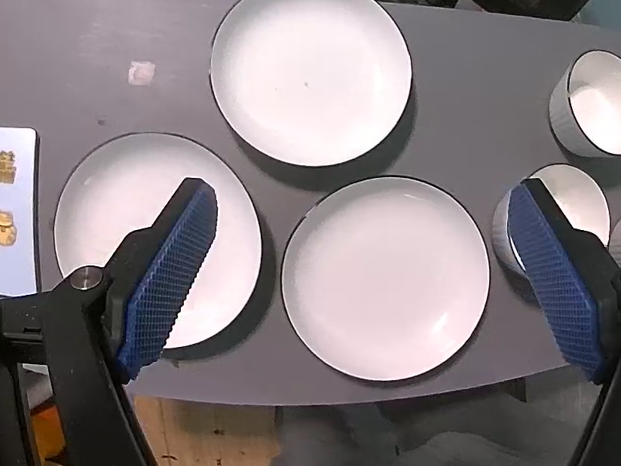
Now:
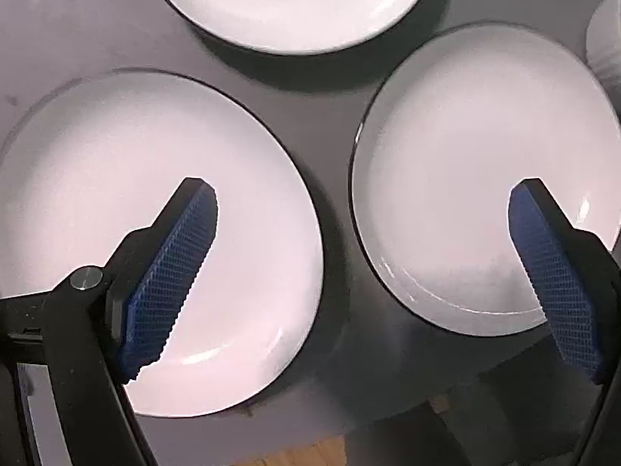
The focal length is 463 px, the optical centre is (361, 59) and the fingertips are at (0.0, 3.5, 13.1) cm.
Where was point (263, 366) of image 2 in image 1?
[198, 336]
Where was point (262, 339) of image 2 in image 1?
[199, 317]
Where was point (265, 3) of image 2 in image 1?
[278, 119]
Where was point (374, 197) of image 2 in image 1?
[300, 269]
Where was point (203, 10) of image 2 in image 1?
[236, 113]
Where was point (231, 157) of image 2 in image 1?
[228, 209]
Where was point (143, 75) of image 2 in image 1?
[188, 143]
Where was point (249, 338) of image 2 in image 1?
[195, 316]
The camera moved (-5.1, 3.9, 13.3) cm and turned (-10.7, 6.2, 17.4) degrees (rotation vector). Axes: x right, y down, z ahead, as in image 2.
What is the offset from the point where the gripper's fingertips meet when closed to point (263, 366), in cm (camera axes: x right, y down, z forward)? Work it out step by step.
Same point in image 1: (198, 336)
Lens distortion: too large to triangulate
Estimated depth ≈ 19.1 cm
Right of the camera ≈ -4.9 cm
Down from the camera ≈ 15.4 cm
Offset = (right, down, depth) - fingertips = (-4.9, 15.4, 19.1) - (0.0, 3.5, 13.1) = (-4.9, 11.9, 6.0) cm
Between the fingers? no
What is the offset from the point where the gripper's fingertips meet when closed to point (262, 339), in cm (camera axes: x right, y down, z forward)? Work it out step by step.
Same point in image 1: (199, 317)
Lens distortion: too large to triangulate
Estimated depth ≈ 19.9 cm
Right of the camera ≈ -5.0 cm
Down from the camera ≈ 14.2 cm
Offset = (right, down, depth) - fingertips = (-5.0, 14.2, 19.9) - (0.0, 3.5, 13.1) = (-5.0, 10.7, 6.8) cm
Between the fingers? no
